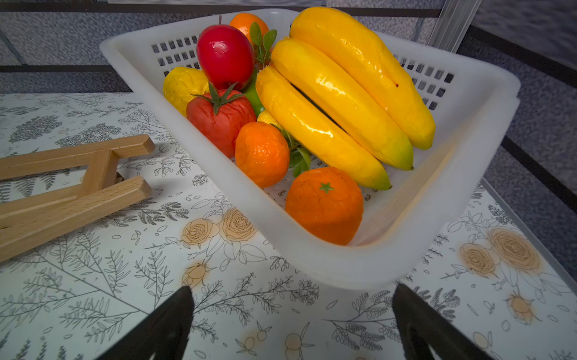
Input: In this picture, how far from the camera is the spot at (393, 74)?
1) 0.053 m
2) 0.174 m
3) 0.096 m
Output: 2)
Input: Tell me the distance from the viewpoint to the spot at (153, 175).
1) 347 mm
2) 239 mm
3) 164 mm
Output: 2)
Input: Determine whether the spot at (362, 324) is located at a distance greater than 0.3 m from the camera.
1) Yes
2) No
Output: 2)
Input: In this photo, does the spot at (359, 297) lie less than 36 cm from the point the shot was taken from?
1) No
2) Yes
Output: 2)
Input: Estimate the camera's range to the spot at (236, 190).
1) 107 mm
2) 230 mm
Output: 1)
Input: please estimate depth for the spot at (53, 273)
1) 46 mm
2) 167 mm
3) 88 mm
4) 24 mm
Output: 2)
